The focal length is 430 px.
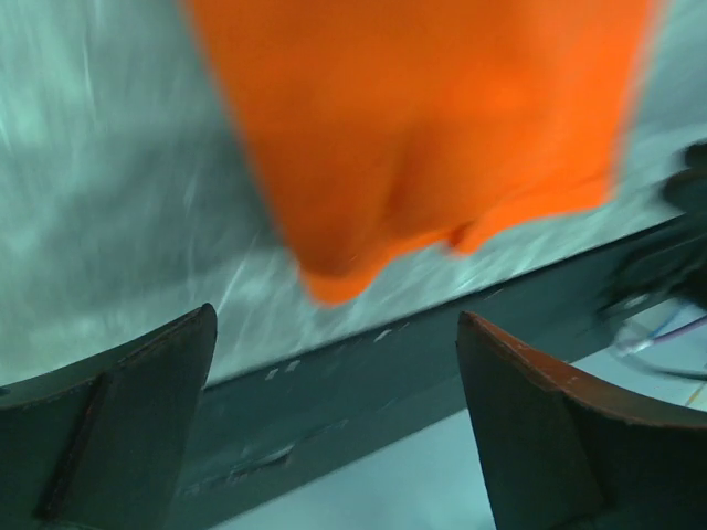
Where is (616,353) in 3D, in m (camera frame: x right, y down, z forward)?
(0.254, 0.082, 0.410)

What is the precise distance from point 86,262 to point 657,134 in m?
0.293

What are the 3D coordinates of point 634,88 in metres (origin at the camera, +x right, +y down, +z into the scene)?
(0.141, -0.090, 0.214)

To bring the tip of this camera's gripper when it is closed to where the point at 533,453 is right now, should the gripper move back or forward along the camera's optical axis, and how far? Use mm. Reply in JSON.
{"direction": "back", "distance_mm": 64}

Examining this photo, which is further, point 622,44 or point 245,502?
point 245,502

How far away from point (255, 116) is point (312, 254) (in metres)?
0.056

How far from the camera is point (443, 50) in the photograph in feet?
0.490

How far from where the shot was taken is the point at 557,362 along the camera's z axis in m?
0.097

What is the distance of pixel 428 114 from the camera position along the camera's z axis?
153 mm

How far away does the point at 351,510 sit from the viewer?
35.2cm

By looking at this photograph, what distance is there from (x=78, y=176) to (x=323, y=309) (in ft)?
0.377

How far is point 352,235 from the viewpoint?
0.166 meters

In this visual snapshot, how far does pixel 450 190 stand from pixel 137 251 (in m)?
0.118

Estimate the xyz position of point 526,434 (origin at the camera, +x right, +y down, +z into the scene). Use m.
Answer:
(0.036, 0.034, 0.088)

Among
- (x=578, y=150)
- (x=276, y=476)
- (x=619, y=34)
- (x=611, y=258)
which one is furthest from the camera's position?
(x=611, y=258)

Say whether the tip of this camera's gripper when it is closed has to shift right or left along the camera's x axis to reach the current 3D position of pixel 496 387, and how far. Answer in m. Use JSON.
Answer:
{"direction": "right", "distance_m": 0.042}

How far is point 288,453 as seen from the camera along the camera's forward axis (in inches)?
10.14

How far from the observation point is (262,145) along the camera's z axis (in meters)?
0.140

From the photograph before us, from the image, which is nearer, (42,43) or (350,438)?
(42,43)

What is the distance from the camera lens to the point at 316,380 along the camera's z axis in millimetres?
233

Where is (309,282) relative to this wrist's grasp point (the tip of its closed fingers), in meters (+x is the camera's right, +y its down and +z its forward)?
(-0.011, -0.012, 0.027)

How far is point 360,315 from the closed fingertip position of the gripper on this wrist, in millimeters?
74

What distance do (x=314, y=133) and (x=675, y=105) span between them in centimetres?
21.9

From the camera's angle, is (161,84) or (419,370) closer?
(161,84)

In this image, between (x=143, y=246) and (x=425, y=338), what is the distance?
0.541 ft

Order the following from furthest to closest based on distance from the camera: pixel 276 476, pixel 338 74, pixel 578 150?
pixel 276 476 > pixel 578 150 > pixel 338 74

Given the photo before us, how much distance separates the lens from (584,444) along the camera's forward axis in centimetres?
6.6
